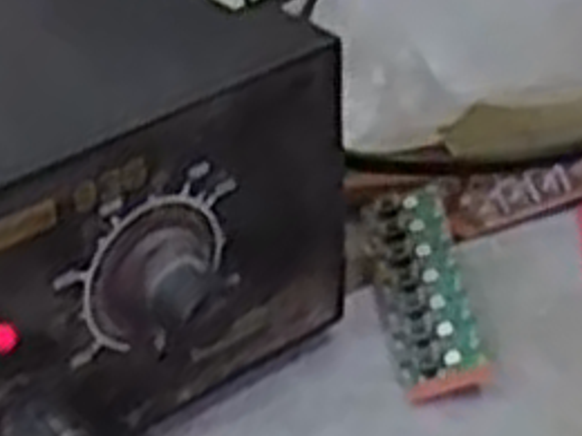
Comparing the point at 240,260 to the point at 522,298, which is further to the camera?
the point at 522,298

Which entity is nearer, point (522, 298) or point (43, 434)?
point (43, 434)

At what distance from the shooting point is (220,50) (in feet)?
1.108

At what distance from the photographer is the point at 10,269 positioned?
1.011 ft

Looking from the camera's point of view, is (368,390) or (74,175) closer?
(74,175)

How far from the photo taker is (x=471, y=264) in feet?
1.329

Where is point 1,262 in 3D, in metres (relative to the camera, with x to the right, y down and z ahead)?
(-0.058, 0.009, 0.305)

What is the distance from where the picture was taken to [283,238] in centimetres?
36.1

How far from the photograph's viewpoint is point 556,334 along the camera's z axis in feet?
1.300

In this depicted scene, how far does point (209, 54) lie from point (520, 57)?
0.133m

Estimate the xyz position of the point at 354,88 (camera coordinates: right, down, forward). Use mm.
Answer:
(18, -37, 449)

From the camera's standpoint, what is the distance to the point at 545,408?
0.376 m

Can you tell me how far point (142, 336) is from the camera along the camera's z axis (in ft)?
1.137

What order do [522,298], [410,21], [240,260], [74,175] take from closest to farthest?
[74,175] < [240,260] < [522,298] < [410,21]

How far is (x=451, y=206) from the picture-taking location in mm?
428

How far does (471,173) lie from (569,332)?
60mm

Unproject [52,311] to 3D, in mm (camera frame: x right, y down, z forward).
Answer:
(-50, 20, 320)

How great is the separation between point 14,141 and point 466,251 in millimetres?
148

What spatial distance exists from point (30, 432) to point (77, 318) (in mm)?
27

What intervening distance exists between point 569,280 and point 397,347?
0.057m

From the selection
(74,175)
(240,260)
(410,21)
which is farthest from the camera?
(410,21)

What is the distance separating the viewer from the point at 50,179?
306mm

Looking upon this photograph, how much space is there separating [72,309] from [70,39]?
0.207ft
